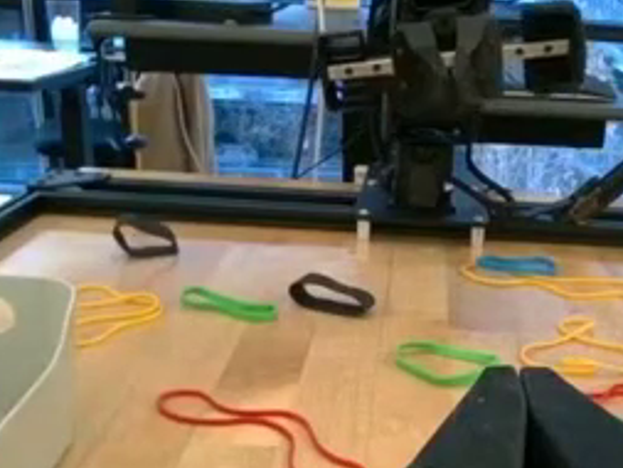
<question>How far into the scene is pixel (291, 55), counting from the camera (cm)?</question>
<answer>The depth is 104.2 centimetres.</answer>
<question>Seen from the camera, which is farther off, pixel (552, 222) or pixel (483, 304)?</question>
<answer>Pixel (552, 222) is the farther one.</answer>
<question>How far off is pixel (294, 35) from whoever took this picture (cm)?</question>
<answer>About 103.9 centimetres.</answer>
<question>Pixel (158, 400) is how far from the camera (cm)?</question>
<answer>It's about 46.3 centimetres away.</answer>
